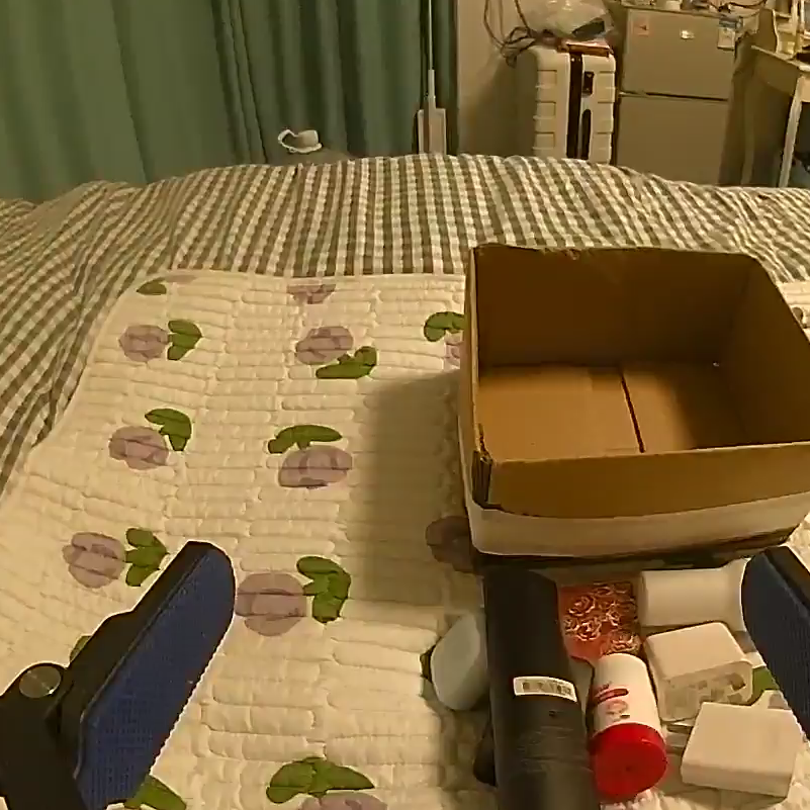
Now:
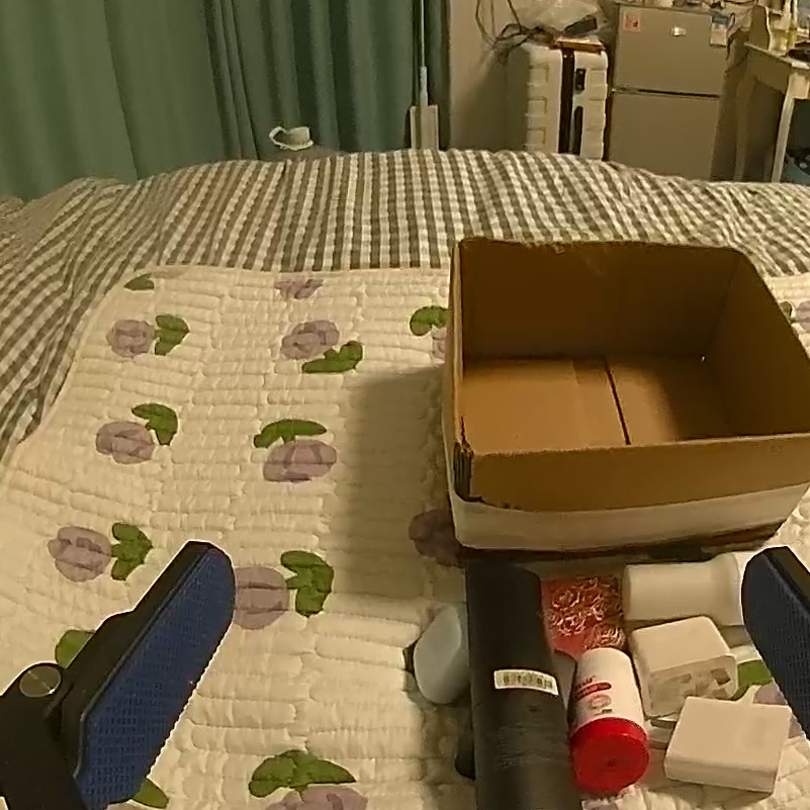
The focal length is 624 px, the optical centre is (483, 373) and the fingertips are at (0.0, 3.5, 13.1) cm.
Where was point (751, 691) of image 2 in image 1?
[766, 695]
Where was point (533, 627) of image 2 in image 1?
[550, 633]
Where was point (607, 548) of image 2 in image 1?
[623, 554]
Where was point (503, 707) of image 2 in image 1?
[522, 713]
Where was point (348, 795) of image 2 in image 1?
[367, 801]
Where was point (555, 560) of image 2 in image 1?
[571, 566]
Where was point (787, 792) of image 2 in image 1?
[801, 796]
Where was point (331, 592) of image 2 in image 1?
[348, 598]
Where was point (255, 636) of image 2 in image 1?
[273, 643]
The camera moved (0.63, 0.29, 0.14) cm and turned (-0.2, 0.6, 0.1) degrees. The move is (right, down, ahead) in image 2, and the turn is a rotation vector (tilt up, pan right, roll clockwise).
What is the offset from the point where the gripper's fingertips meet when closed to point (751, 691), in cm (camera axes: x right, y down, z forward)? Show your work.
Match in image 1: (766, 695)
Lens distortion: too large to triangulate
Depth ≈ 26.3 cm
Right of the camera ≈ 13.5 cm
Down from the camera ≈ 15.9 cm
From the fingertips = (right, down, depth) - fingertips = (13.5, 15.9, 26.3) - (0.0, 3.5, 13.1) = (13.5, 12.4, 13.2) cm
Would the fingertips close on that exact spot? no
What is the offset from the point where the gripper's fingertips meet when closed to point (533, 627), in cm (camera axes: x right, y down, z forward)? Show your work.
Match in image 1: (550, 633)
Lens distortion: too large to triangulate
Depth ≈ 27.1 cm
Right of the camera ≈ 2.3 cm
Down from the camera ≈ 11.7 cm
From the fingertips = (right, down, depth) - fingertips = (2.3, 11.7, 27.1) - (0.0, 3.5, 13.1) = (2.3, 8.2, 14.0) cm
Would the fingertips close on that exact spot? no
